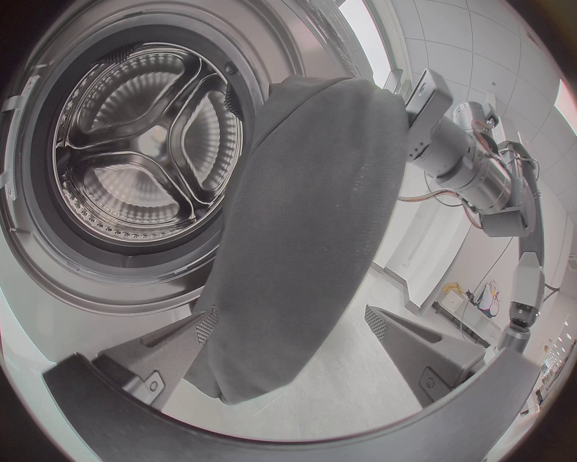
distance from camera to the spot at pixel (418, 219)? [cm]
I'd estimate 182.6 cm.
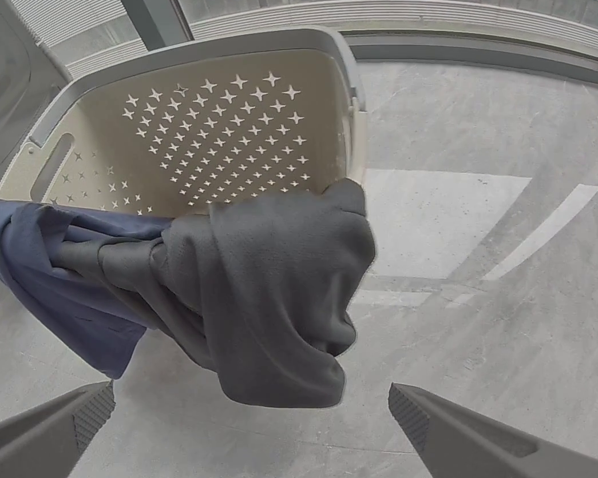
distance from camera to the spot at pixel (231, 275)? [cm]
I'd estimate 14.6 cm.
